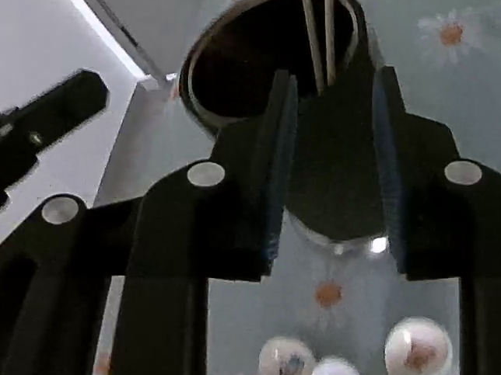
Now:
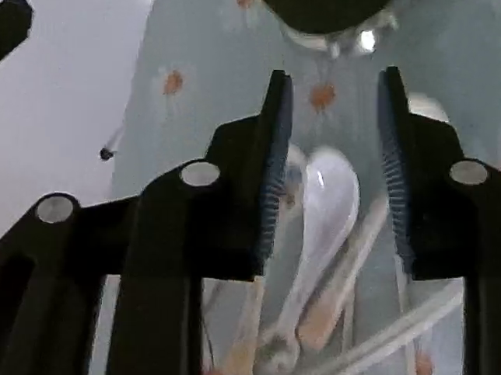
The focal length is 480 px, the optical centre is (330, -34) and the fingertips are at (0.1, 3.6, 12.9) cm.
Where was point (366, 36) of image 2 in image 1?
[374, 244]
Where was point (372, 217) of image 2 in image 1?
out of view
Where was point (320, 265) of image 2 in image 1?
out of view
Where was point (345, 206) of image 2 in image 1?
out of view
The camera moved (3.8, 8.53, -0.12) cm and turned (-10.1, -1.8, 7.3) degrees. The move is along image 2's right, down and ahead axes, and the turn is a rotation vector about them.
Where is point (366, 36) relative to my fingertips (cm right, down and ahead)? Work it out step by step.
In image 1: (374, 244)
Lens distortion: too large to triangulate
Depth ≈ 31.2 cm
Right of the camera = (x − centre x) × depth ÷ focal length = (366 − 330) × 31.2 ÷ 480 = 2.3 cm
Down from the camera = (y − centre y) × depth ÷ focal length = (36 − (-34)) × 31.2 ÷ 480 = 4.5 cm
From the fingertips = (right, down, depth) − fingertips = (2.3, 4.5, 31.2) − (0.1, 3.6, 12.9) = (2.2, 0.9, 18.3) cm
Would closing now pinch that exact spot? no
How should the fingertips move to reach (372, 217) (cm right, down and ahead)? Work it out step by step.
In image 1: out of view, so can't triangulate
Depth ≈ 22.6 cm
Right of the camera ≈ 2.2 cm
Down from the camera ≈ 13.2 cm
From the fingertips = (right, down, depth) − fingertips = (2.2, 13.2, 22.6) − (0.1, 3.6, 12.9) = (2.1, 9.6, 9.7) cm
Would closing now pinch that exact spot? no
